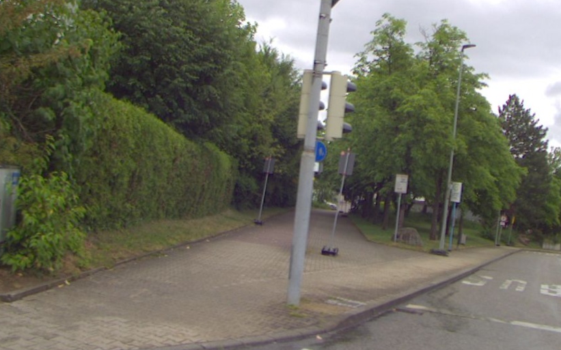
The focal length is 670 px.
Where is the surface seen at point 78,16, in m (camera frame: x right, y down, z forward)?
(-3.11, -2.34, 10.56)

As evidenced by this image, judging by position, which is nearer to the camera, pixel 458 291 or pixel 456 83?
pixel 458 291

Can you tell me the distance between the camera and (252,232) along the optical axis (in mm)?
25067

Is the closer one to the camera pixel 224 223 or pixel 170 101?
pixel 170 101

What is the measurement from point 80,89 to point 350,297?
5075mm

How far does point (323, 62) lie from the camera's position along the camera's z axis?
8.79 m

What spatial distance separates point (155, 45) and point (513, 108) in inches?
2344

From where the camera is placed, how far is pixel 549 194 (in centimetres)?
6919

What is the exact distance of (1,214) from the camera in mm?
7491

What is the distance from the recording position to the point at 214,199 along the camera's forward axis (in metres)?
23.4

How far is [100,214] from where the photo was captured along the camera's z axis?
11474mm

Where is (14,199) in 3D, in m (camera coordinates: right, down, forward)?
(-2.95, 0.26, 7.54)

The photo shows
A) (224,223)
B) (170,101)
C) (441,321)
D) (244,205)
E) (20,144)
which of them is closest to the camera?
(20,144)

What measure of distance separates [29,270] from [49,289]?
0.35m

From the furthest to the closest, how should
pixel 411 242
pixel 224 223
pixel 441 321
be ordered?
pixel 411 242 > pixel 224 223 > pixel 441 321

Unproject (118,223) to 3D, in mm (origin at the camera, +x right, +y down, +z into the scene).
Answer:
(-3150, 912, 13181)

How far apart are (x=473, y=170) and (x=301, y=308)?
96.7ft

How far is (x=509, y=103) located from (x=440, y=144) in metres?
46.8

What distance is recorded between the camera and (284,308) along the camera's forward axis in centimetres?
880

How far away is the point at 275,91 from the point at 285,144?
2771 millimetres

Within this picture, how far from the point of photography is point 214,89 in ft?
63.9

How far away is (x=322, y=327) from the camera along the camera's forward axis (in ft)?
25.9

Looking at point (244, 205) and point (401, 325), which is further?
point (244, 205)
